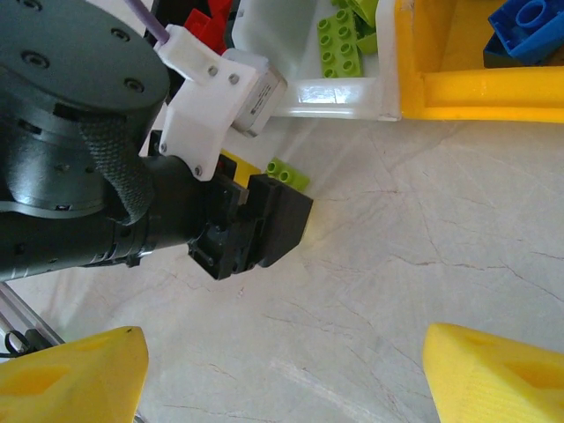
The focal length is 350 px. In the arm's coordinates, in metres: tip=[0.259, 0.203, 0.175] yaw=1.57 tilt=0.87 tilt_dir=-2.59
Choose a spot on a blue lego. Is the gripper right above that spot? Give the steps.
Blue lego: at (527, 25)
Where the gripper would land: (414, 316)
Error right in the image ~ 0.082 m
Error up in the image ~ 0.146 m
Image right, in the arm's axes = (cos(yaw), sin(yaw)) = (cos(1.57), sin(1.57)) = (0.001, 1.000)
Image up, in the arm's axes = (-sin(yaw), cos(yaw)) = (-1.000, 0.001)
Move = error right * image right + error up * image up = 0.082 * (0.001, 1.000) + 0.146 * (-1.000, 0.001) = (-0.146, 0.082) m
New position = tip + move = (0.259, 0.203) + (-0.146, 0.082) = (0.113, 0.285) m
Distance to move = sqrt((-0.146)**2 + 0.082**2) = 0.167 m
Lined up (within 0.02 m)? 0.167 >= 0.02, so no
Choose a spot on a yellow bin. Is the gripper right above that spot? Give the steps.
Yellow bin: at (443, 35)
Where the gripper would land: (414, 316)
Error right in the image ~ 0.043 m
Error up in the image ~ 0.182 m
Image right, in the arm's axes = (cos(yaw), sin(yaw)) = (cos(1.57), sin(1.57)) = (0.001, 1.000)
Image up, in the arm's axes = (-sin(yaw), cos(yaw)) = (-1.000, 0.001)
Move = error right * image right + error up * image up = 0.043 * (0.001, 1.000) + 0.182 * (-1.000, 0.001) = (-0.182, 0.043) m
New position = tip + move = (0.259, 0.203) + (-0.182, 0.043) = (0.077, 0.246) m
Distance to move = sqrt((-0.182)**2 + 0.043**2) = 0.187 m
Lined up (within 0.02 m)? 0.187 >= 0.02, so no
